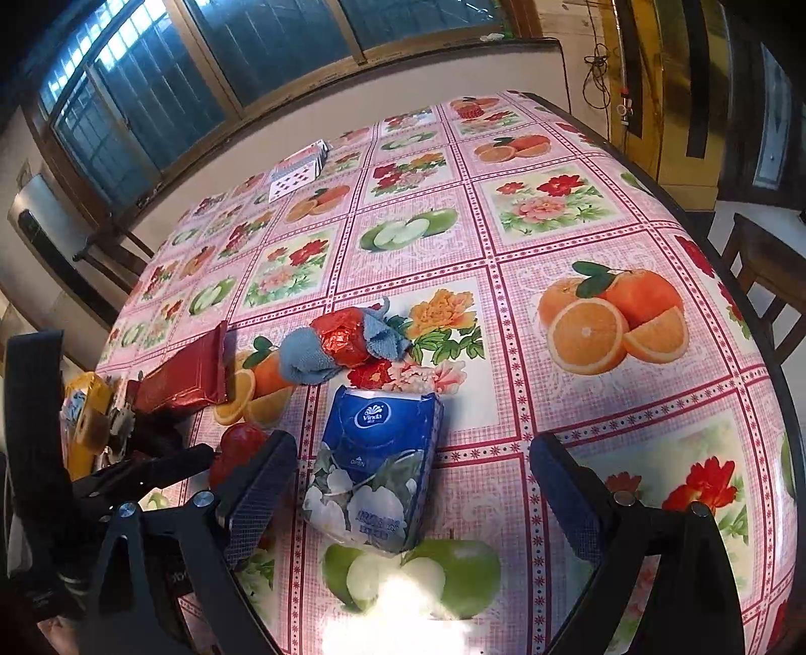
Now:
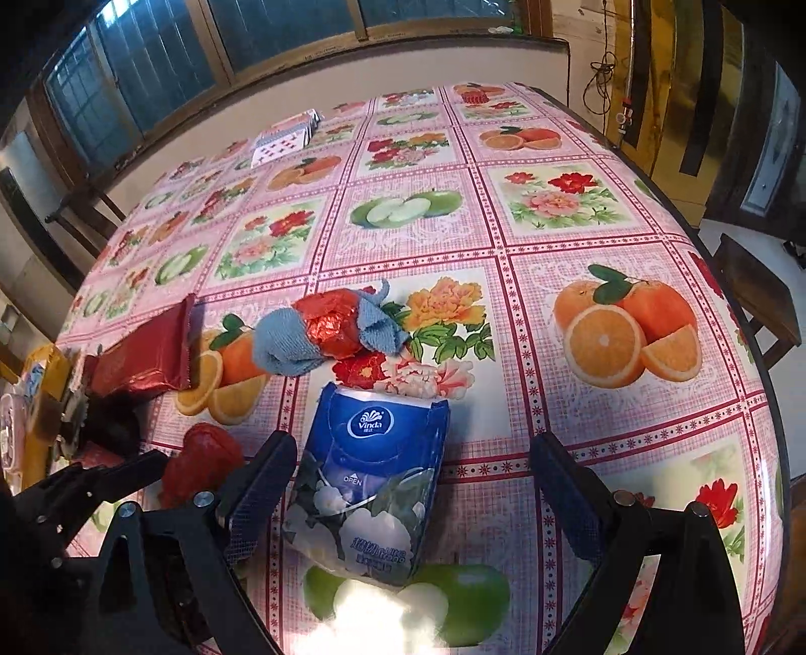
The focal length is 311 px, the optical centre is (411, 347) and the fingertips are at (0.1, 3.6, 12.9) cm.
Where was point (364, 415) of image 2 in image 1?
[368, 410]
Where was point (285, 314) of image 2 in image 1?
[305, 332]
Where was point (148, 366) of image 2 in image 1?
[188, 385]
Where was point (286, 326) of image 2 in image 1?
[305, 342]
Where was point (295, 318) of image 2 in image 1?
[312, 335]
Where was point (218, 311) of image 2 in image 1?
[249, 334]
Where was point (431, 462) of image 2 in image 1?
[421, 445]
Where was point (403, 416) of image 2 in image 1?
[399, 408]
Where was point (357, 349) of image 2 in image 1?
[365, 357]
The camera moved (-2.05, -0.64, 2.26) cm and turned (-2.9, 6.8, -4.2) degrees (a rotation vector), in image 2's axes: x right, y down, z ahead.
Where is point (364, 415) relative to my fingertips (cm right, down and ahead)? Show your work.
Match in image 1: (368, 410)
Lens distortion: small
Without the rotation = (368, 410) rotated by (2.9, -6.8, 4.2) degrees = (326, 390)
Disparity in x = 326 − 364 = -38 px
Pixels from centre = 326 − 411 = -85 px
Depth = (focal length × move right − pixels from centre × move ahead) / disparity = (311 × (-2.05) − (-85) × 2.26) / (-38) = (-637.55 − (-192.1)) / (-38) = -445.45 / (-38) = 11.7 cm
Right of the camera = (x − centre x) × depth / focal length = (364 − 411) × 11.7 / 311 = -1.8 cm
Down from the camera = (y − centre y) × depth / focal length = (415 − 347) × 11.7 / 311 = 2.6 cm
Offset = (right, down, depth) − fingertips = (-1.8, 2.6, 11.7) − (0.1, 3.6, 12.9) = (-1.9, -1.0, -1.2) cm
Between the fingers? maybe
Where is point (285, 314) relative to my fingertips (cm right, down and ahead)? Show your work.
Match in image 1: (305, 332)
Lens distortion: too large to triangulate
Depth ≈ 14.6 cm
Right of the camera ≈ -6.3 cm
Down from the camera ≈ -1.6 cm
Offset = (right, down, depth) − fingertips = (-6.3, -1.6, 14.6) − (0.1, 3.6, 12.9) = (-6.4, -5.2, 1.7) cm
Between the fingers? no
